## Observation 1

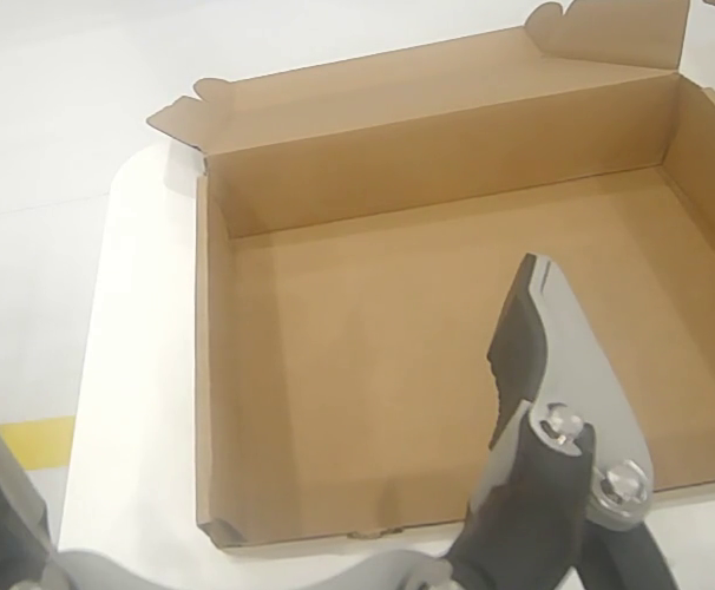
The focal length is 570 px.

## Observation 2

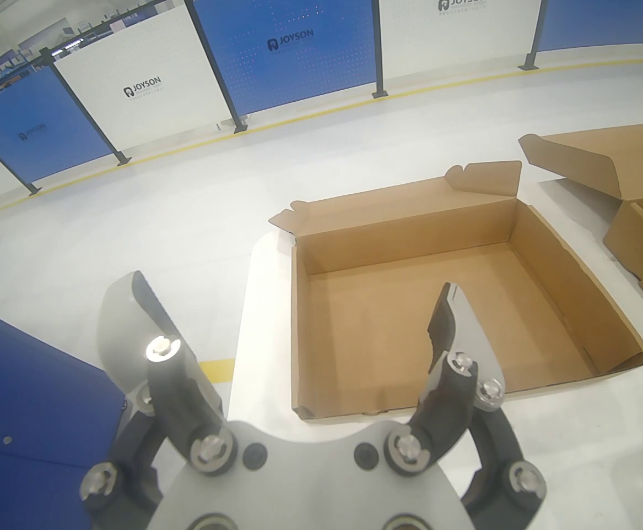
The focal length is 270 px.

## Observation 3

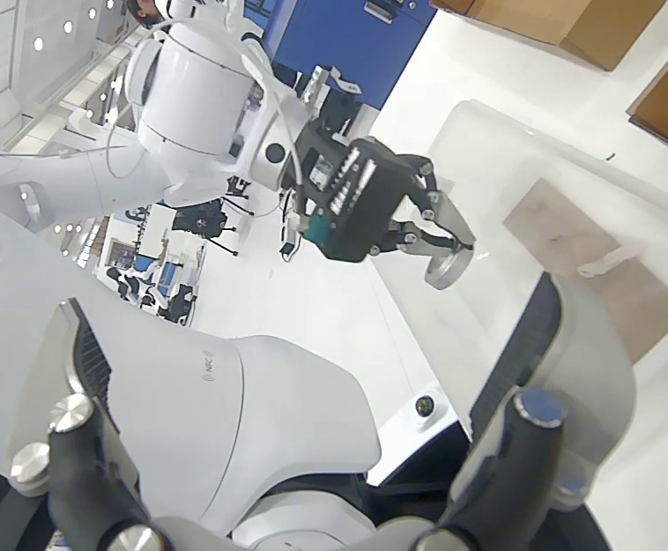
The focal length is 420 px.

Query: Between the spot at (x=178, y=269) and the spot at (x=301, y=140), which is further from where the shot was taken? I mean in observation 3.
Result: The spot at (x=178, y=269).
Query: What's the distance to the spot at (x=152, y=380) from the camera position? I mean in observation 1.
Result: 13.8 in.
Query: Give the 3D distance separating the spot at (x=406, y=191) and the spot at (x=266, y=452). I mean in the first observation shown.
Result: 7.8 in.
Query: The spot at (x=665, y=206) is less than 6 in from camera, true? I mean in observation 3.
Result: Nope.
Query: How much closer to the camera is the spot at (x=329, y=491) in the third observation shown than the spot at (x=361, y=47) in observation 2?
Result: 78.5 in.
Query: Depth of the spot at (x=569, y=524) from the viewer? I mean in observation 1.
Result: 3.1 in.
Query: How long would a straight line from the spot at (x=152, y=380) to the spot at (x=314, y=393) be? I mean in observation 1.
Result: 4.1 in.
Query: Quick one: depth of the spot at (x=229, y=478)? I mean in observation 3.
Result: 16.1 in.
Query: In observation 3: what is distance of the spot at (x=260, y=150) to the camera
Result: 12.3 in.
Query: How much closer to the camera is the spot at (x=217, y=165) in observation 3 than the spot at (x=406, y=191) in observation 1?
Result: 2.5 in.
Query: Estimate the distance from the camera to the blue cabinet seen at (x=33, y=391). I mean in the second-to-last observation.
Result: 29.8 in.
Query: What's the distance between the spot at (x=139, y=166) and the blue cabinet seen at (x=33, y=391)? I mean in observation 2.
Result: 118.3 in.
